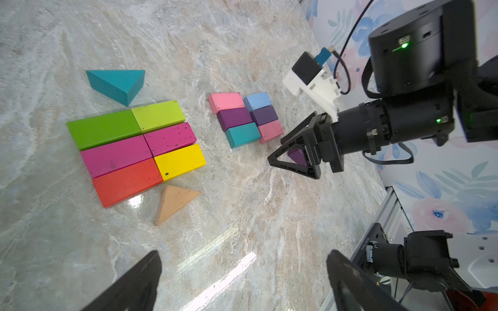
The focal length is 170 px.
Query: To pick up the pink block at pixel [115, 156], how wide is it across? Tell me briefly.
Result: Roughly 0.028 metres.
Query: How far should the jaws open to grab the six-block coloured slab at pixel [122, 184]? Tell me briefly.
Result: Just about 0.030 metres.
